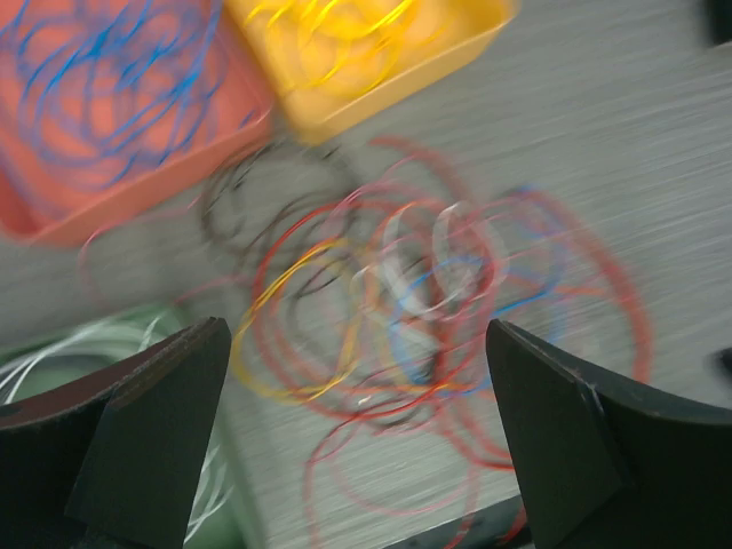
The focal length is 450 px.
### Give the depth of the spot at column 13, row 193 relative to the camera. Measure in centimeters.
Around 30.2 centimeters.

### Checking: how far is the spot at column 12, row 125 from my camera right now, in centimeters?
It's 31.6 centimeters away.

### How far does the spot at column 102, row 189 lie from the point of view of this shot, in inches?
12.9 inches from the camera.

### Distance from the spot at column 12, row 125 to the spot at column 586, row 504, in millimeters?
Close to 404 millimeters.

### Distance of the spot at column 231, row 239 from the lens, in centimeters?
Approximately 34.2 centimeters.

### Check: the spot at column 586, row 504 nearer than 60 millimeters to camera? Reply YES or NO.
NO

